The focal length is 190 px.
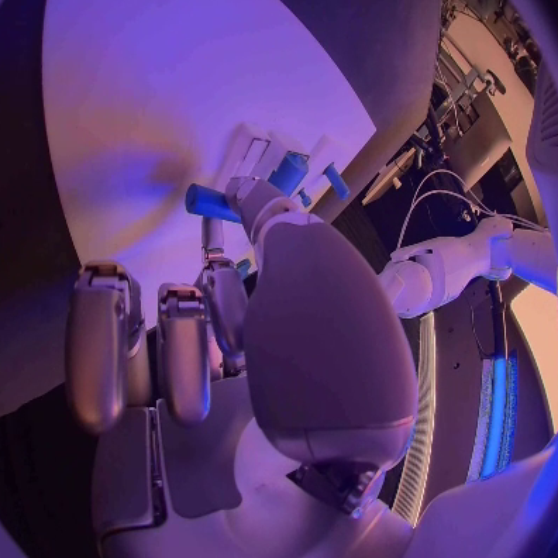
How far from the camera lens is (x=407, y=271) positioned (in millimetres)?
321

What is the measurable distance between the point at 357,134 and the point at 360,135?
0.014 metres

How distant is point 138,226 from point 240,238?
0.165 meters

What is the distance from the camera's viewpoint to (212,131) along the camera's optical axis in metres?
0.096

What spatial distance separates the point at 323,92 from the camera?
0.422 ft

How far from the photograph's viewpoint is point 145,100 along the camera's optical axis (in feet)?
0.182

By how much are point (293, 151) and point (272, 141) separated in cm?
2.4

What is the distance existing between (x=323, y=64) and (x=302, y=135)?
6.1cm

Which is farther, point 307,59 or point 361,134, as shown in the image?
point 361,134

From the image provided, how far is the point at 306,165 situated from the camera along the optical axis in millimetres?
157

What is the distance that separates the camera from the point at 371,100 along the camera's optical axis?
0.610 ft

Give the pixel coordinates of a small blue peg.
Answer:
(213, 202)

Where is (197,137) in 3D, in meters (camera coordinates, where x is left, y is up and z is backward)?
(0.047, 0.068, -0.093)

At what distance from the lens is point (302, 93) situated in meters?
0.118

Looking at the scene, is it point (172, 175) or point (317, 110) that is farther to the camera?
point (317, 110)

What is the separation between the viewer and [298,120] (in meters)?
0.139

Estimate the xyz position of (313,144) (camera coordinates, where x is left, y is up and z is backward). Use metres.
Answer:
(-0.040, 0.115, -0.184)

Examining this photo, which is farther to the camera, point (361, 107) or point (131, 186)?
point (361, 107)
